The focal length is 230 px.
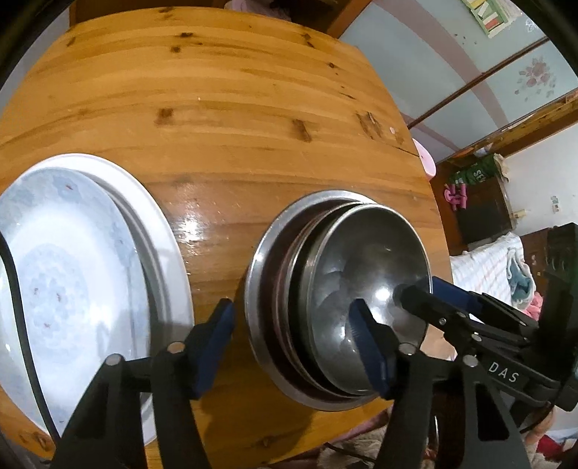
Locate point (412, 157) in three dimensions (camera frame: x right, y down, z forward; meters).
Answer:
(0.197, -0.127, 0.315)

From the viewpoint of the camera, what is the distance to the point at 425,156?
110.5 cm

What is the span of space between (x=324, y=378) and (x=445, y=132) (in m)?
1.697

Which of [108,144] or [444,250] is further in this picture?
[444,250]

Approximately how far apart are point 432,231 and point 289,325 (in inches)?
11.14

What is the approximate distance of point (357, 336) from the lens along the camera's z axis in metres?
0.095

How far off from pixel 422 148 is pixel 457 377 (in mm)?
1399

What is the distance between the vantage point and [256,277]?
113 mm

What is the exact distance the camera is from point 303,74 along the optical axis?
0.261 m

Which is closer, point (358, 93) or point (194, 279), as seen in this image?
point (194, 279)

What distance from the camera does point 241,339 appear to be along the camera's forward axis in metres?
0.148

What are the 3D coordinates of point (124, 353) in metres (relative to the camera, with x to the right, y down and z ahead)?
(-0.102, 0.072, 0.100)

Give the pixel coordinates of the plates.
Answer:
(68,272)

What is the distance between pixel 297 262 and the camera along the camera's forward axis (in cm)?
10.6

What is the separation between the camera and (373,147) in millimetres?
271

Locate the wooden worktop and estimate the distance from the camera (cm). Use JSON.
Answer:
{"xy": [217, 105], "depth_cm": 19.1}

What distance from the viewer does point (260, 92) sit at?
0.218 meters

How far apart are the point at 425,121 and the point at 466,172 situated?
114.3cm

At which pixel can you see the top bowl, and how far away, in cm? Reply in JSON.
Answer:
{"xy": [366, 254], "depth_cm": 14.0}
